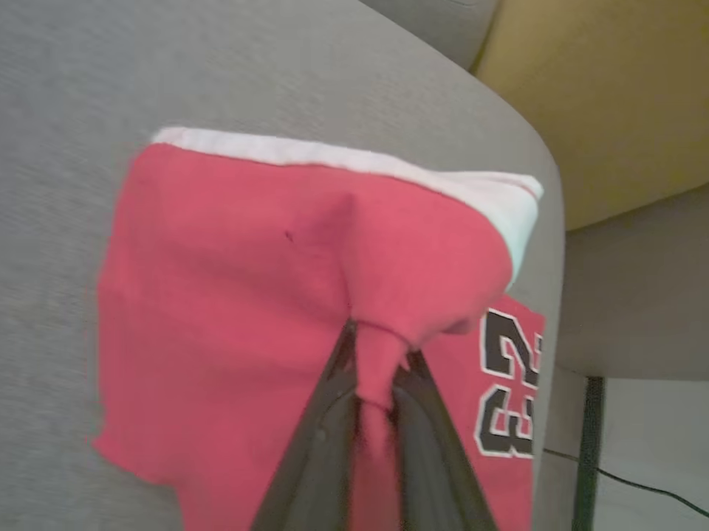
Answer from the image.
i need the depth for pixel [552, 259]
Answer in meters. Around 0.35 meters.
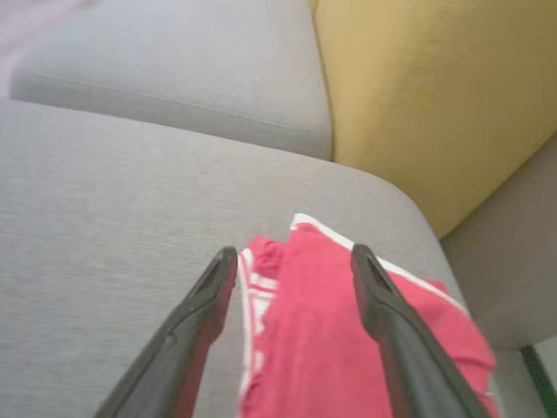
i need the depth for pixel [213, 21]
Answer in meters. Around 0.63 meters.
